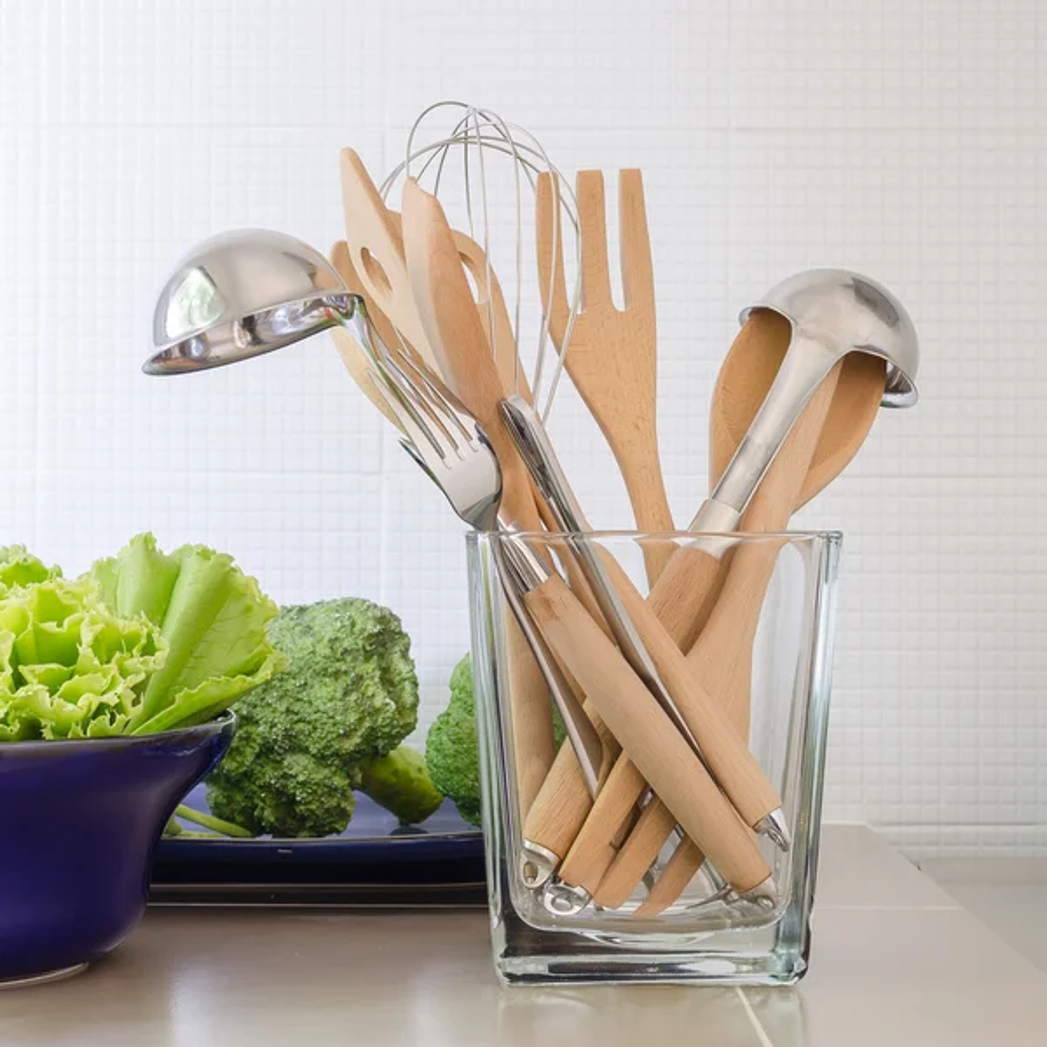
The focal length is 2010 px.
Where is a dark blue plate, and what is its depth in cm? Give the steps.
Location: (328, 862)
Opposite edges: (154, 873), (482, 859)
Size in pixels = √((482 - 154)² + (873 - 859)²) = 328 px
Real size ≈ 12.8 cm
Depth = focal length · real size / size in pixels = 2010 · 12.8 / 328 = 78.4 cm
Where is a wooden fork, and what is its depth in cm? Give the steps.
Location: (609, 337)
Opposite edges: (578, 173), (655, 578)
Size in pixels = √((655 - 578)² + (578 - 173)²) = 412 px
Real size ≈ 14.8 cm
Depth = focal length · real size / size in pixels = 2010 · 14.8 / 412 = 72.2 cm
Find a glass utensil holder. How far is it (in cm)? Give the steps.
Location: (636, 826)
Opposite edges: (618, 979), (684, 533)
Size in pixels = √((684 - 618)² + (979 - 533)²) = 451 px
Real size ≈ 15.0 cm
Depth = focal length · real size / size in pixels = 2010 · 15.0 / 451 = 66.9 cm
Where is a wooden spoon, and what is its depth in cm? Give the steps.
Location: (758, 559)
Opposite edges: (643, 910), (784, 323)
Size in pixels = √((784 - 643)² + (910 - 323)²) = 604 px
Real size ≈ 21.3 cm
Depth = focal length · real size / size in pixels = 2010 · 21.3 / 604 = 70.9 cm
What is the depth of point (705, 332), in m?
0.986
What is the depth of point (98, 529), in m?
0.985
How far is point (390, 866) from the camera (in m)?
0.781
